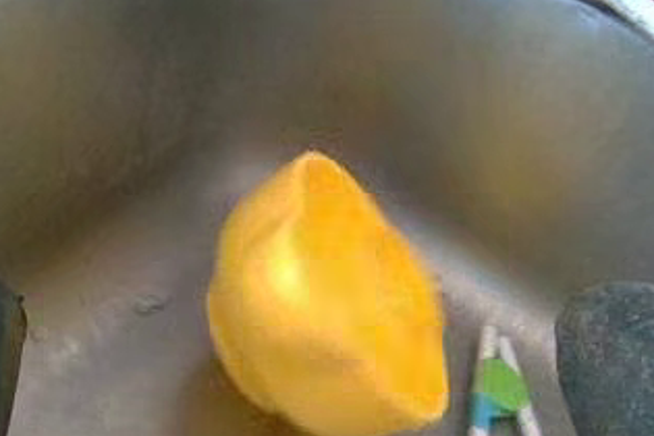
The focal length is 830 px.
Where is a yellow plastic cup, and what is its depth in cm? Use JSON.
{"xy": [322, 308], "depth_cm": 26.9}
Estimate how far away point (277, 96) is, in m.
0.36
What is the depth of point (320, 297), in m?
0.27
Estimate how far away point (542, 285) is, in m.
0.36
